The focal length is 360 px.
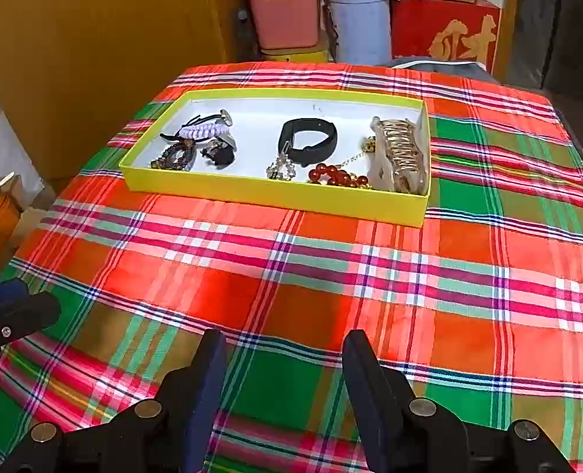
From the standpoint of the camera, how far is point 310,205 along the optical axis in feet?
0.92

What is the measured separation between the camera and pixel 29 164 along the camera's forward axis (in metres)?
1.03

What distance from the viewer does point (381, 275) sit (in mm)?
243

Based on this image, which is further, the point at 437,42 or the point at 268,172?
the point at 437,42

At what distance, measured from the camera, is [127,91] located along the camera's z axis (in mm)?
842

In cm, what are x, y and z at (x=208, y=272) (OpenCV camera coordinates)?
(-6.1, 2.6, 25.9)

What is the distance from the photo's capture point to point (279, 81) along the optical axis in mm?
458

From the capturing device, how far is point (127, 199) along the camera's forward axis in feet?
1.06

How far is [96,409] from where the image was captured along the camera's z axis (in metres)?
0.19

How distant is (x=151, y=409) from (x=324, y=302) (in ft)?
0.56

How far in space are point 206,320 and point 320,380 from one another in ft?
0.28

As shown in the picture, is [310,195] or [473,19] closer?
[310,195]

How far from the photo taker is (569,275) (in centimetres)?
21.9

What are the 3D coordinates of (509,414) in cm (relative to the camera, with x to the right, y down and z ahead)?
(13.2, 10.5, 16.6)

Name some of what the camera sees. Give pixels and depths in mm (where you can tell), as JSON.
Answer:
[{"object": "black band", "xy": [308, 139]}, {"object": "red bead string", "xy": [337, 177]}, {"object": "wooden wardrobe", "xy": [69, 6], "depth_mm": 625}]

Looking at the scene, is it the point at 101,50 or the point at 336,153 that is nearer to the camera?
the point at 336,153

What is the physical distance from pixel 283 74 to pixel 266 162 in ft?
0.69

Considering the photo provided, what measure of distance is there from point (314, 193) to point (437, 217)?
4.01 inches
